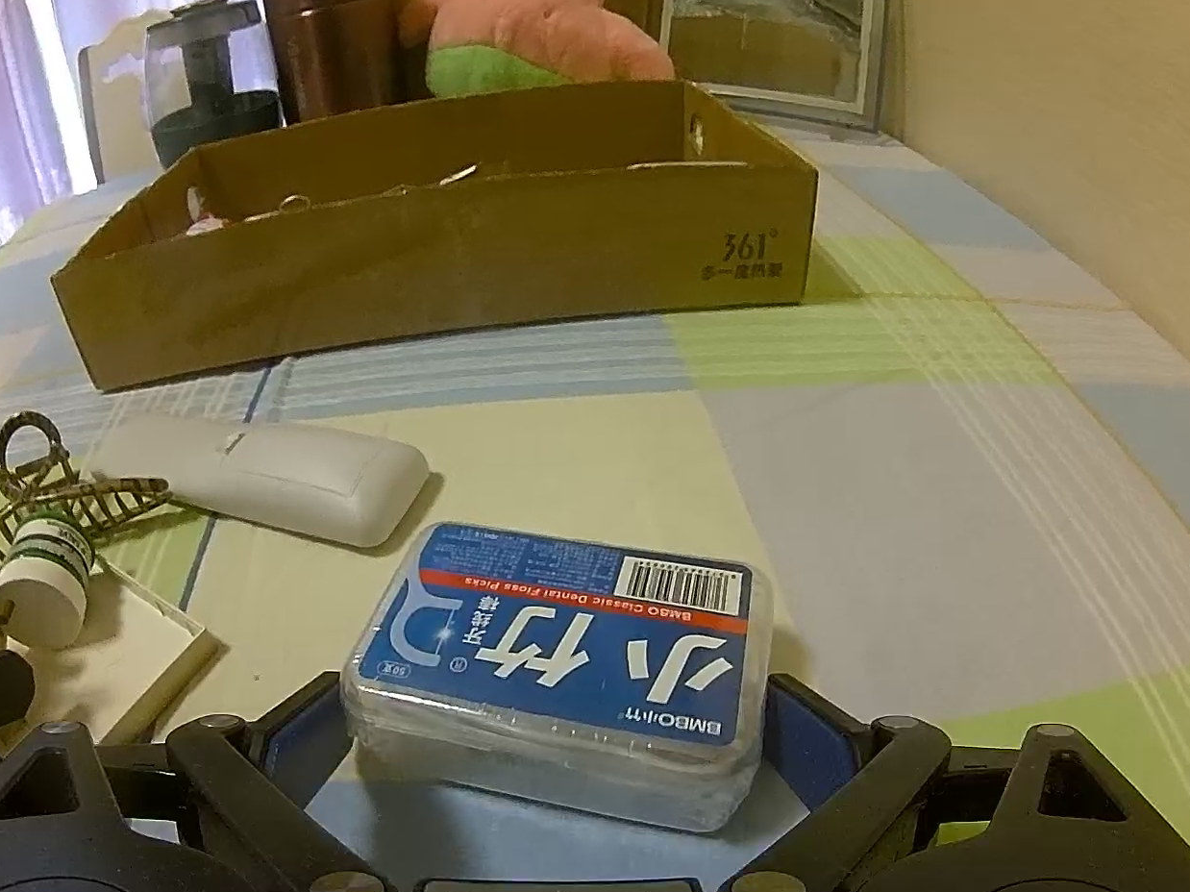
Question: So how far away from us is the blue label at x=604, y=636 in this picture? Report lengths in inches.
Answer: approx. 5.0 inches

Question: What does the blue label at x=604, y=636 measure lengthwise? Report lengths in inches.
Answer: approx. 2.6 inches

